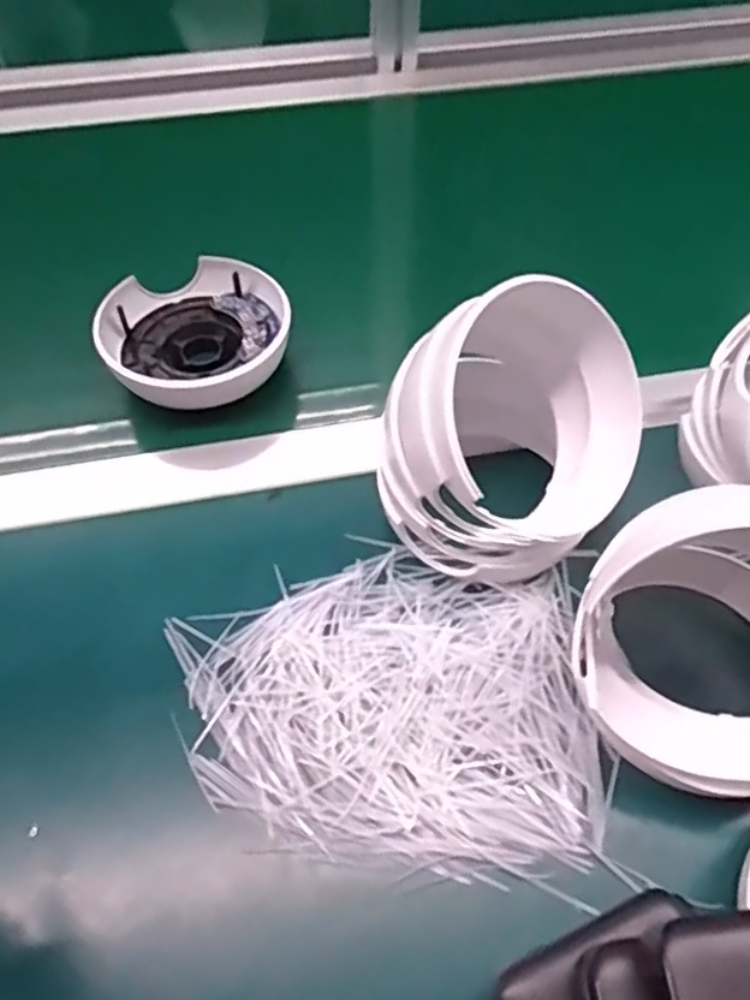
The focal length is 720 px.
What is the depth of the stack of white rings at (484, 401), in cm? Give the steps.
Endpoints: (509, 279), (509, 584)
True size ≈ 15.1 cm
Apparent size = 584 - 279 = 305 px
Depth = focal length * true size / apparent size = 720 * 15.1 / 305 = 35.6 cm
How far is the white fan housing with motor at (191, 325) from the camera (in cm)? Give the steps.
Endpoints: (90, 332), (289, 332)
True size ≈ 12.7 cm
Apparent size = 289 - 90 = 199 px
Depth = focal length * true size / apparent size = 720 * 12.7 / 199 = 45.9 cm
